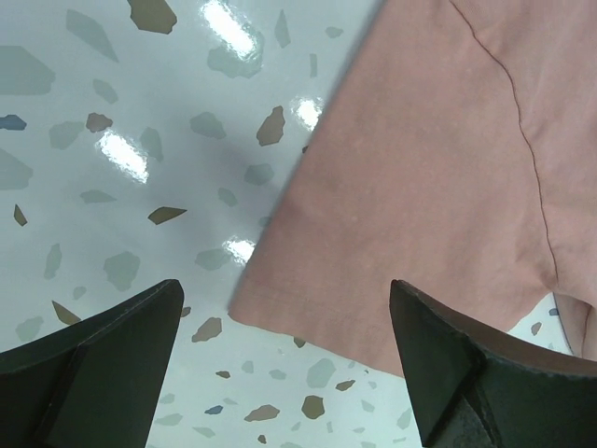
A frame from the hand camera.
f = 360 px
> Please give distance of the surface at (494, 309) from the surface at (497, 253). Use m. A rough figure will do.
Roughly 0.04 metres.
> Guess how far the surface at (189, 359) is from the lens. Use m. A rough figure will do.
Depth: 0.21 metres.
> What depth does the camera see the surface at (494, 309) at in m? A rough figure will do.
It's roughly 0.25 metres from the lens.
> Would you say the surface at (367, 221) is behind the surface at (455, 343), depth-wise, from the camera's view? Yes or no?
Yes.
